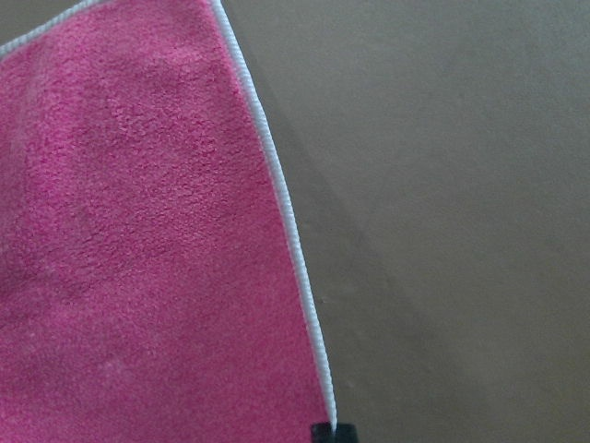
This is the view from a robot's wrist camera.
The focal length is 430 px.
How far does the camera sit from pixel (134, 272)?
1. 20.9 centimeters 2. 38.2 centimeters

1.

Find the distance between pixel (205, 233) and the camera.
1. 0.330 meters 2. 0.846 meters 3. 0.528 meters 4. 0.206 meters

4.

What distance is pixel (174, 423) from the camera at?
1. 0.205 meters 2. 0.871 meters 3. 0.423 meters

1.

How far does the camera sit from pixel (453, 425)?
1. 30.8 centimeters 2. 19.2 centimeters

2.

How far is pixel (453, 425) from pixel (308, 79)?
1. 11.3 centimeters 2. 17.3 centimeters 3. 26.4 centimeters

2.

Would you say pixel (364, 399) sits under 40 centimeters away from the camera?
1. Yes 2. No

1.

